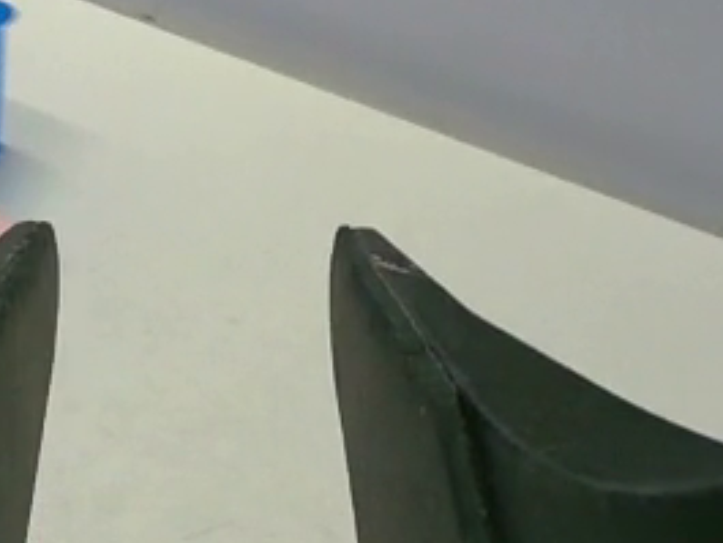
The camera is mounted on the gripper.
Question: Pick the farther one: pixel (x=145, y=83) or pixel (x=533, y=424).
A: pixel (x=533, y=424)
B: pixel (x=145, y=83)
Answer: B

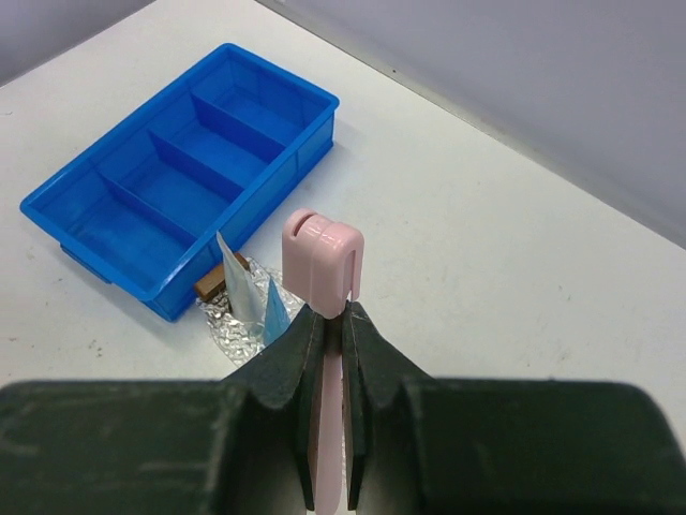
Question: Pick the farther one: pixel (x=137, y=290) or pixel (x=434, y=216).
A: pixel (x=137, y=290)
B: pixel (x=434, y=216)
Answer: B

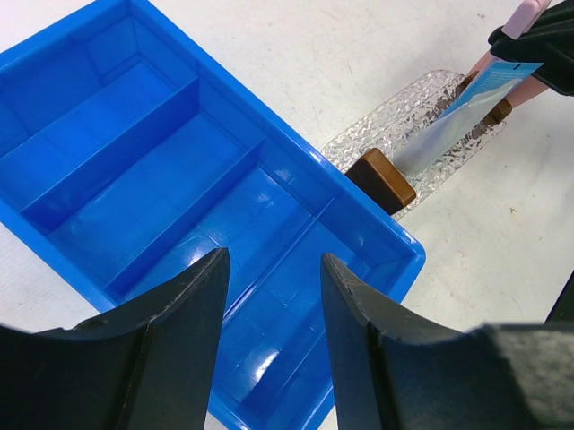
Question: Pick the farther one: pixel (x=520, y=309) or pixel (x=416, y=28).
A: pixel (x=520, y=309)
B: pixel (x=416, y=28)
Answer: B

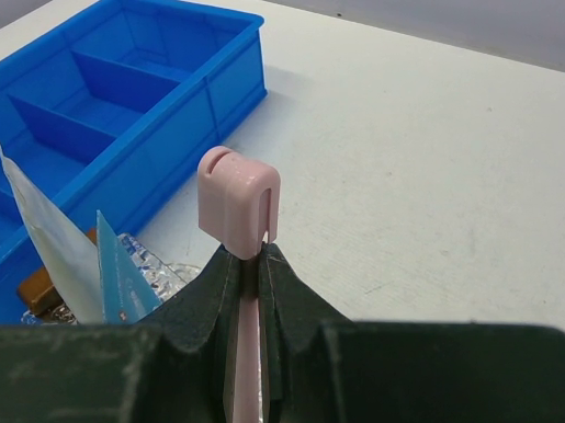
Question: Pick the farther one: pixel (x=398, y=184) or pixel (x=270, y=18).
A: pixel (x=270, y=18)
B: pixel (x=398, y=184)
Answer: A

